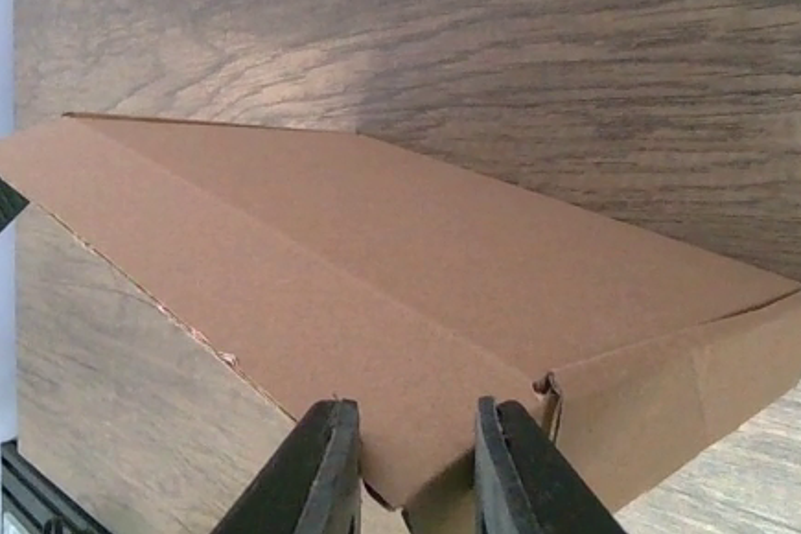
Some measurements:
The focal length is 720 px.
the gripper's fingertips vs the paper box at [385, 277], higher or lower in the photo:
Lower
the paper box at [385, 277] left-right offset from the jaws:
Left 0.2 inches
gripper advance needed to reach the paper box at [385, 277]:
1.8 inches
